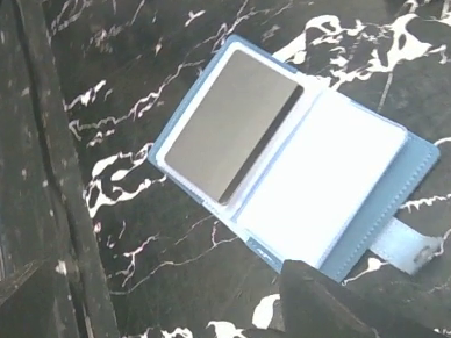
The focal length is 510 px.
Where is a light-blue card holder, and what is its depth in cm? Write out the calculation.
Position in the image: (369, 228)
Edge pixels: (263, 258), (350, 101)
Apparent size = sqrt((350 - 263)^2 + (258 - 101)^2) = 179 px
Actual size: about 10.1 cm
Depth = focal length * actual size / apparent size = 510 * 10.1 / 179 = 28.8 cm
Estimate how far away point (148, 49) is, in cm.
38.3
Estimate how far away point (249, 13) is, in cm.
34.0
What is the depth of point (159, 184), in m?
0.355
